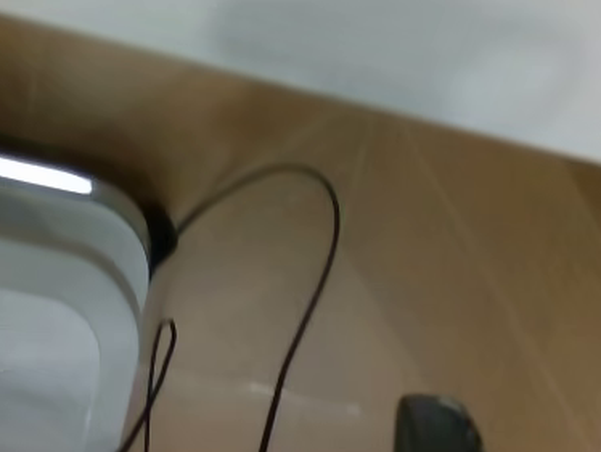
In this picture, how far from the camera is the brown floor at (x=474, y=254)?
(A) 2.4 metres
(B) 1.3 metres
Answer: B
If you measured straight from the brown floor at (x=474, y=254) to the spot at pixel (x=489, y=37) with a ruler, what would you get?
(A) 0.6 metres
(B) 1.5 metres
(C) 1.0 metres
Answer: C
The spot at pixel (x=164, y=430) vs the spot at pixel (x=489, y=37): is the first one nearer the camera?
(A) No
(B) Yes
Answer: A
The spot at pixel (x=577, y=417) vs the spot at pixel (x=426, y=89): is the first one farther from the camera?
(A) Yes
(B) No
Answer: A
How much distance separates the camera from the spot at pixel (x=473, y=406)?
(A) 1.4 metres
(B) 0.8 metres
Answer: A
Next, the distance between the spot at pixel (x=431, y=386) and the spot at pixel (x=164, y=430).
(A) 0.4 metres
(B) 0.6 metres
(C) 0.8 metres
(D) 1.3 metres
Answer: A
